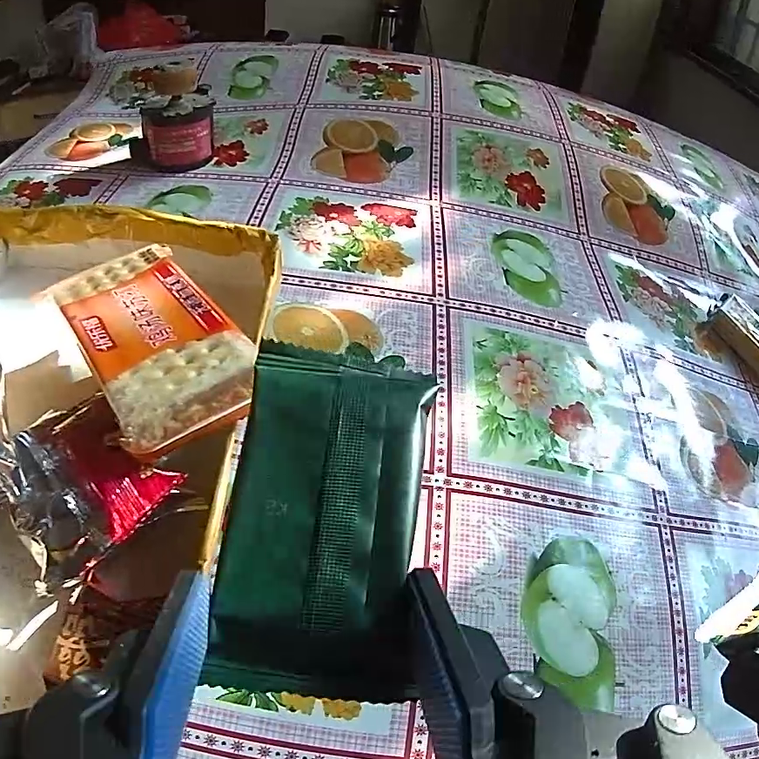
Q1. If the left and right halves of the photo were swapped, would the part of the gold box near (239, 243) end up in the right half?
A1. yes

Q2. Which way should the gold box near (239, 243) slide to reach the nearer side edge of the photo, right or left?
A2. left

